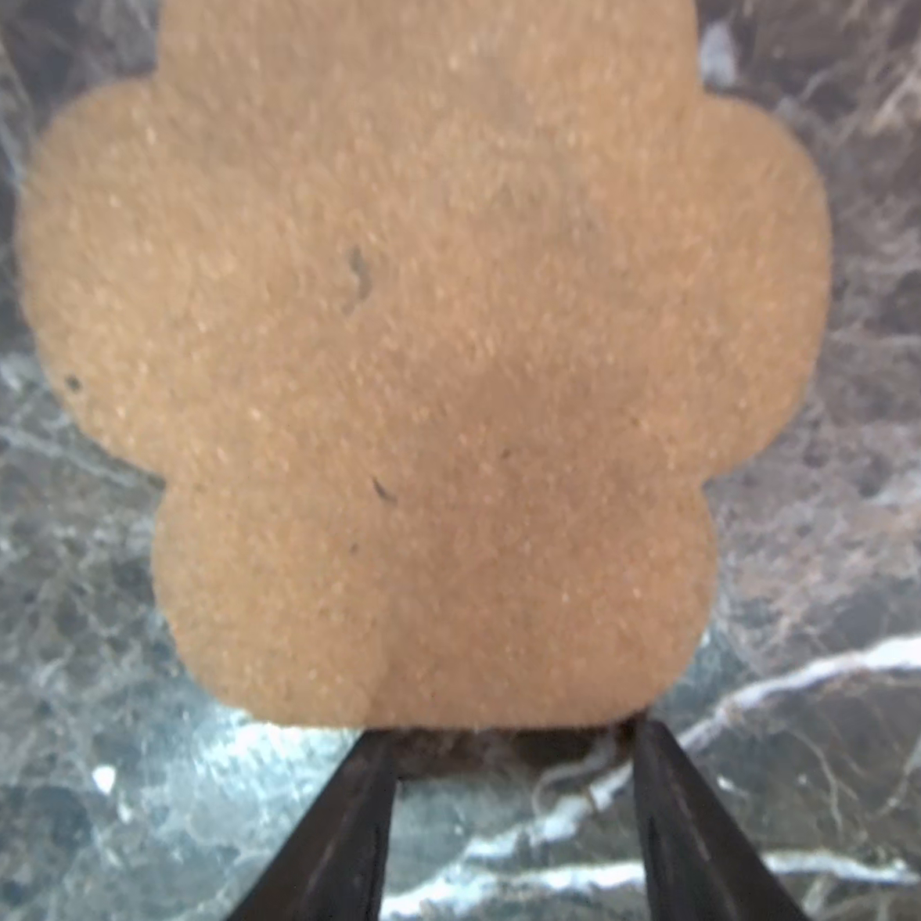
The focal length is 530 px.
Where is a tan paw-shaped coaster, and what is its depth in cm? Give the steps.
Pixel: (425, 273)
Edges: (41, 354), (814, 354)
Apparent size = 814 - 41 = 773 px
Real size: about 12.3 cm
Distance = focal length * real size / apparent size = 530 * 12.3 / 773 = 8.4 cm
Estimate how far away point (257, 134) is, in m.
0.07
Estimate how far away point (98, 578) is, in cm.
9.1
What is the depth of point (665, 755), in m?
0.08
